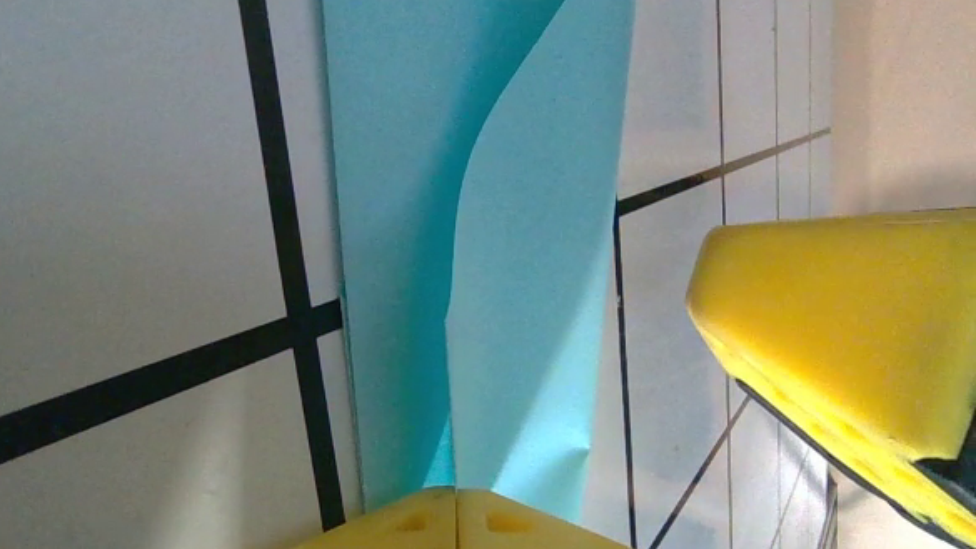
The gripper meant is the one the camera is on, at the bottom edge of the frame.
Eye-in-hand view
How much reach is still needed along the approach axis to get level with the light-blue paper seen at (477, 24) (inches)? 1.9
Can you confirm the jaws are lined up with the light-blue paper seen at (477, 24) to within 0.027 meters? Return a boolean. false
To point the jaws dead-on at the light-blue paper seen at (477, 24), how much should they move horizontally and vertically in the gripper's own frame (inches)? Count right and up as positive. [0.2, 2.4]
